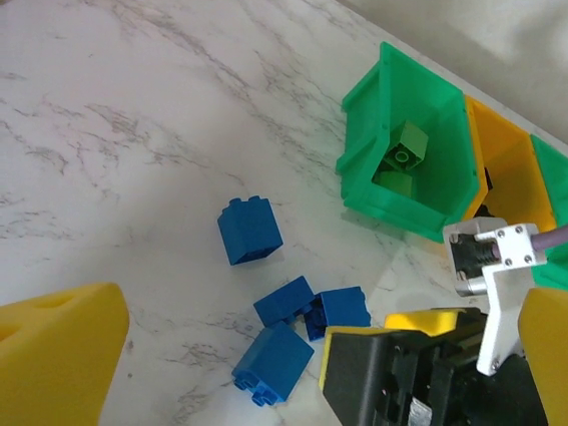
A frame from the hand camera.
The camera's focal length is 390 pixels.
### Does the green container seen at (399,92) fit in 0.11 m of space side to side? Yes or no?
no

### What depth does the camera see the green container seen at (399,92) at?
Its depth is about 45 cm.

